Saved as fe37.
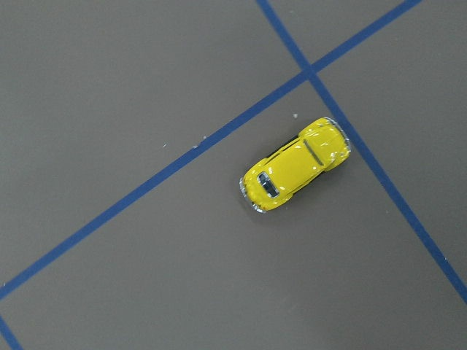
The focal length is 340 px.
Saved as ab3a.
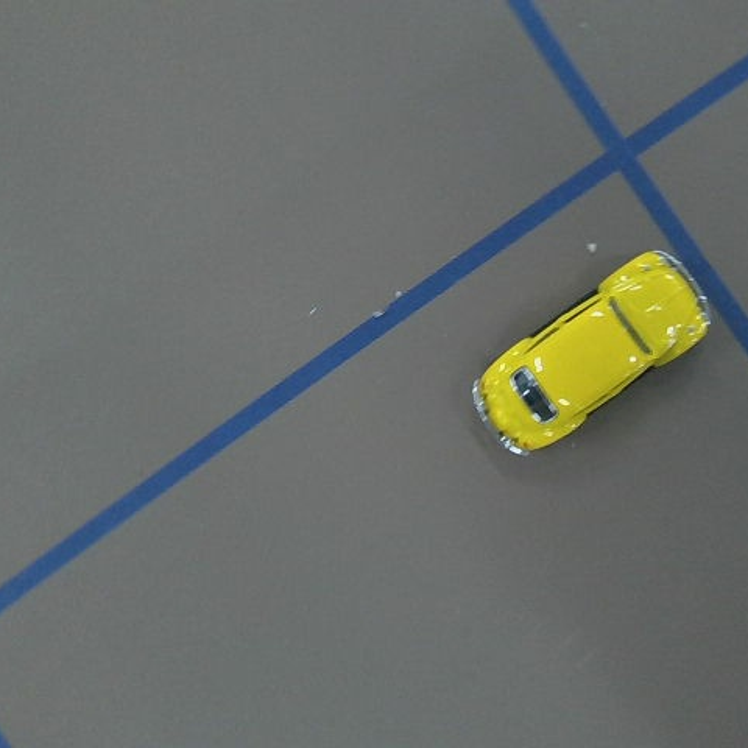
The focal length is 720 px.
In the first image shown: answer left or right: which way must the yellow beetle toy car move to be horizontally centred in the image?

left

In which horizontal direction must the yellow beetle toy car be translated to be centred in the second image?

left

